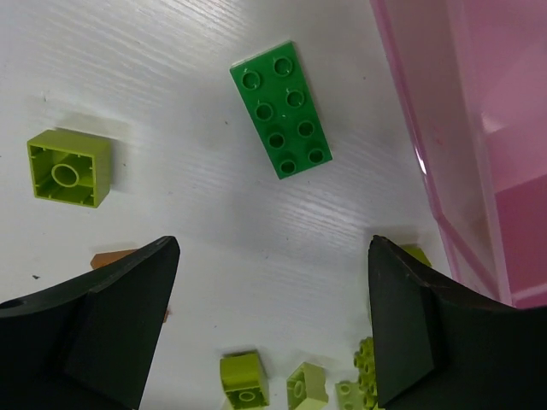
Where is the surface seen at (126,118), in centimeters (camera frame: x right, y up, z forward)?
(-7.8, 4.7, 17.6)

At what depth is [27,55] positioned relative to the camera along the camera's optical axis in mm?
159

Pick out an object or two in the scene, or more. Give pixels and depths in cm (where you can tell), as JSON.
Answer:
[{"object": "square lime plastic brick", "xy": [67, 167], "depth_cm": 17.3}, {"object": "thin orange-brown plastic brick", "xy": [115, 256]}]

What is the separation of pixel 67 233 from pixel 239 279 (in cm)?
11.6

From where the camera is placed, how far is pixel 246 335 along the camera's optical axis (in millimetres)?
269

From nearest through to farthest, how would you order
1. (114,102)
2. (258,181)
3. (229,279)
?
(114,102)
(258,181)
(229,279)

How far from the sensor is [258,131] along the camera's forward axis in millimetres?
171

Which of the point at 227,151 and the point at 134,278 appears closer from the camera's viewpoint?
the point at 134,278

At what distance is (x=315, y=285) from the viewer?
0.794 ft

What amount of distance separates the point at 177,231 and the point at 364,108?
0.441ft

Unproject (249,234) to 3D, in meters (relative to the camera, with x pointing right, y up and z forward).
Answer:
(-0.015, -0.017, 0.217)

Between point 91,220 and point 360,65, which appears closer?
point 360,65

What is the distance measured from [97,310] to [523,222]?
20.2 cm

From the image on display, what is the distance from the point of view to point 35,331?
0.223 feet

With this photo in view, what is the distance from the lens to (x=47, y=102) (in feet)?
0.559

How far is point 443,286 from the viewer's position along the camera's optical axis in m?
0.088

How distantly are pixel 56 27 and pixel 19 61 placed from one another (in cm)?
2.7

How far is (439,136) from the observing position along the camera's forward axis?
145mm
